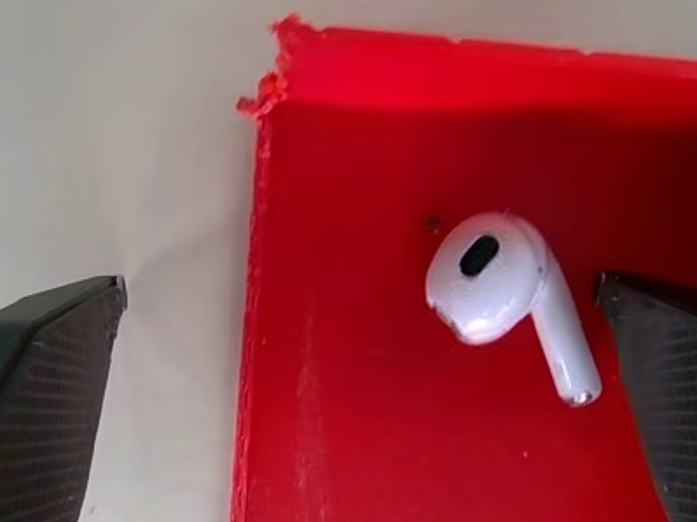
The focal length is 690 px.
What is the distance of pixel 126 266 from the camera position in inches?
4.14

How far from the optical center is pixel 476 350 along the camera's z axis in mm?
106

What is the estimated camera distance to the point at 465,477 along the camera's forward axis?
10.8cm

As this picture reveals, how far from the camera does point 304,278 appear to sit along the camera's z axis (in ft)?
0.342

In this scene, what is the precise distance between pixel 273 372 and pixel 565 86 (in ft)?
0.191

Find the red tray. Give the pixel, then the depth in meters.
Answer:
(357,521), 0.108 meters

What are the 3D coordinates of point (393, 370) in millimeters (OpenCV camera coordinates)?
(7, 17, 106)

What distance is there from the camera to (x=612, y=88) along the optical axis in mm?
80

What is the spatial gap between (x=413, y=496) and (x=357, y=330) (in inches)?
1.08

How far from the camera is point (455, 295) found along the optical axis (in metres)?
0.095

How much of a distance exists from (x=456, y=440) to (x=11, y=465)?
65 mm

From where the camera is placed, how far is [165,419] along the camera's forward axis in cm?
10.5

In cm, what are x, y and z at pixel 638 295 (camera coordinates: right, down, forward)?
(3.6, 0.4, 8.7)

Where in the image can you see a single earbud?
(502, 297)

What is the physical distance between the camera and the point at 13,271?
0.344 feet

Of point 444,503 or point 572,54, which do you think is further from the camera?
point 444,503

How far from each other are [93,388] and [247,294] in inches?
1.07

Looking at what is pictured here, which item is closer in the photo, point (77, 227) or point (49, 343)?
point (49, 343)
